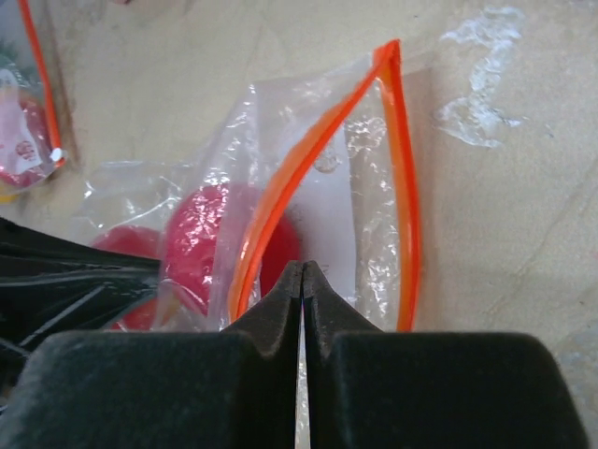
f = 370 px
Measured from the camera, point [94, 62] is 0.399 m away.
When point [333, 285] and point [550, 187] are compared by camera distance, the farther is point [333, 285].
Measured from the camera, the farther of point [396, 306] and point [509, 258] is point [396, 306].
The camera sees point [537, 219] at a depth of 0.146 m.
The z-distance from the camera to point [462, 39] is 0.163 m.
